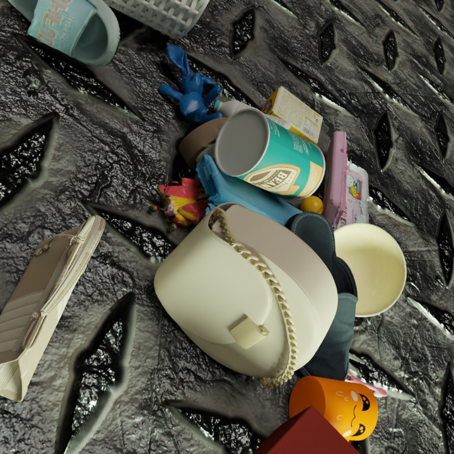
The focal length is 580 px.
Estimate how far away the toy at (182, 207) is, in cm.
84.7
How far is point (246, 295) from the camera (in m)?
0.66
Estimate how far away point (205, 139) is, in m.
0.88
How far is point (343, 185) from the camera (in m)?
1.04
